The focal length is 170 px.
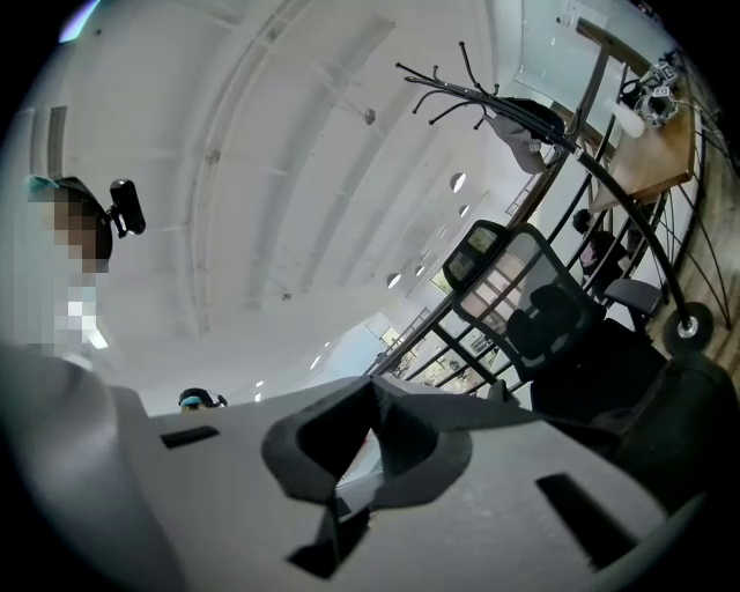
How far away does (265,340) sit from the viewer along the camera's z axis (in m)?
3.85

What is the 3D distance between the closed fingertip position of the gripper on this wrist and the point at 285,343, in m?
5.18

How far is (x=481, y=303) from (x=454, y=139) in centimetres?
470.0

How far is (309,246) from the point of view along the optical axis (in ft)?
10.97

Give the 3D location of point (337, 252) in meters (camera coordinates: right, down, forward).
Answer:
(-0.831, -0.897, 4.015)

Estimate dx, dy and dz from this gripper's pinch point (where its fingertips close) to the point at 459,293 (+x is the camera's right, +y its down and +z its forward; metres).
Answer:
(0.431, -0.040, 0.686)

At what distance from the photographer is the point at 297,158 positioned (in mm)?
2027

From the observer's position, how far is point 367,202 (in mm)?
3632

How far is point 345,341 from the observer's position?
21.598ft

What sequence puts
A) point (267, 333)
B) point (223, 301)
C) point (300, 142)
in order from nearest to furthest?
point (300, 142)
point (223, 301)
point (267, 333)

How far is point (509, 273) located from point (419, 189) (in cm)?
447.5

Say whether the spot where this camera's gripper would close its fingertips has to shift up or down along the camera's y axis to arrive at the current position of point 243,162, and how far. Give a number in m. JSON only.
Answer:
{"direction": "up", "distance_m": 1.608}

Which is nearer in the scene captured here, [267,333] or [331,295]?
[267,333]

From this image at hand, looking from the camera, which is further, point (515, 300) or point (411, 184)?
point (411, 184)

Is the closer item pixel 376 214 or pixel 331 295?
pixel 376 214

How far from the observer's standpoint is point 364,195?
3.47 meters

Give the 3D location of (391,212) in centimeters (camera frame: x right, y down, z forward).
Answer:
(49.4, -201.9, 424.1)

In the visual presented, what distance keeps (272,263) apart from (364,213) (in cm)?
227.8

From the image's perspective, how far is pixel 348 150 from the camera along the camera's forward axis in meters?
2.49

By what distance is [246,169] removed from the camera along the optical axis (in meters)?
1.62

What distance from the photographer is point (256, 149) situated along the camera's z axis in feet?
5.06

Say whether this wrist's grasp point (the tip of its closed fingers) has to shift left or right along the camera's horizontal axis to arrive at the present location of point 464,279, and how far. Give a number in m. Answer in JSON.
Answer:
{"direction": "right", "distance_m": 0.436}

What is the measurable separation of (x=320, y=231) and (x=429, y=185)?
127.86 inches

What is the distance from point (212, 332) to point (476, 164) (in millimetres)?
7286

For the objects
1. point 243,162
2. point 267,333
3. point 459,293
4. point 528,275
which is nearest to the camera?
point 528,275

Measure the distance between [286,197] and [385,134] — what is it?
2.21 metres

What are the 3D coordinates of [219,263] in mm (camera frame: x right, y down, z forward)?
(-2260, -406, 2067)
